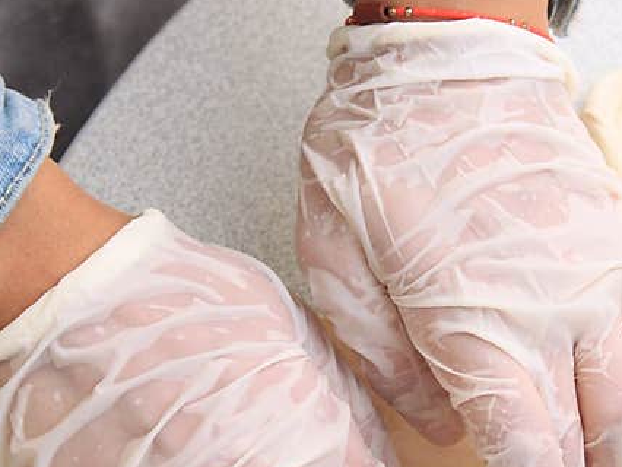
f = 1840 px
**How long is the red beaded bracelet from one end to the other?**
60 mm

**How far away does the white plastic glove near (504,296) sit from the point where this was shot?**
501 mm

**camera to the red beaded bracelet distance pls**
545 mm

